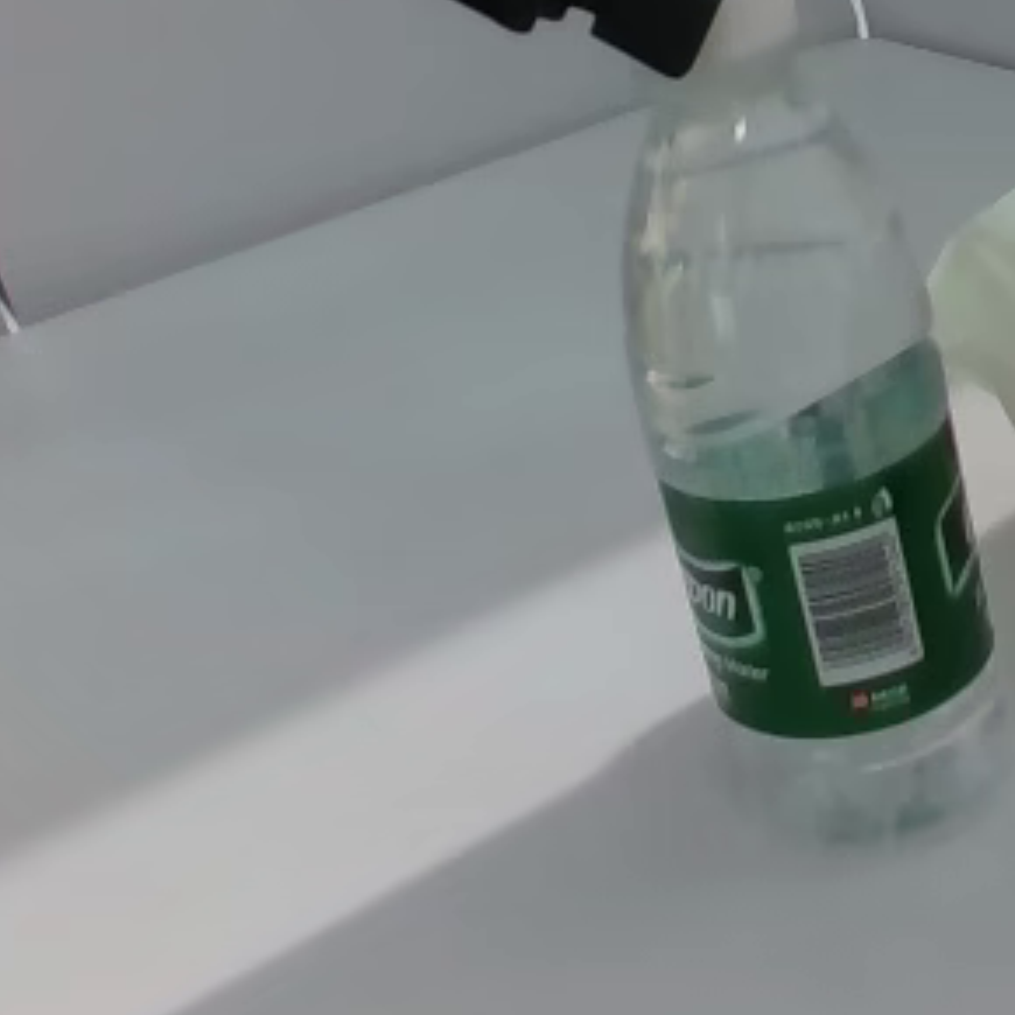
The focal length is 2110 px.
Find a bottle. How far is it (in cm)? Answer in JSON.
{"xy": [785, 362], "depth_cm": 38.7}
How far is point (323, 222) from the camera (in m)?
0.911
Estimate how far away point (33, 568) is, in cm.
64.1
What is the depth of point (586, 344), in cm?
71.9
